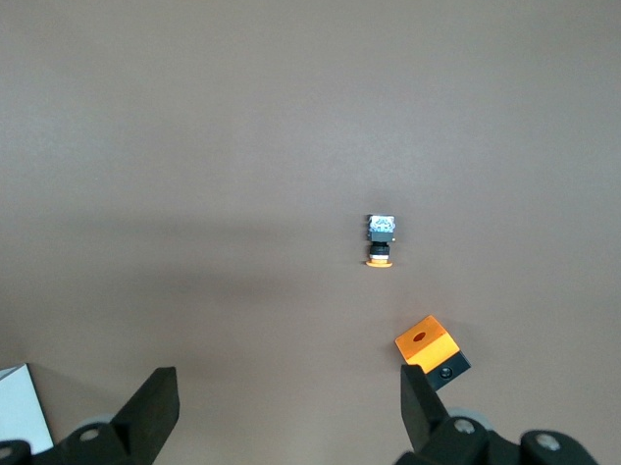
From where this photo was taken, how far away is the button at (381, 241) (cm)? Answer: 55.5 centimetres
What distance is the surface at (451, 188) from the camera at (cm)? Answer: 56.9 centimetres
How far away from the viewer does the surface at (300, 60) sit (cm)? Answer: 54.5 centimetres
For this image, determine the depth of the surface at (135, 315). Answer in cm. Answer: 59.8 centimetres
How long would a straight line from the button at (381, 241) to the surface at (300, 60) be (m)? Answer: 0.286 metres
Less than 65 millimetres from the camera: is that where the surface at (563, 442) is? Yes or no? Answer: no
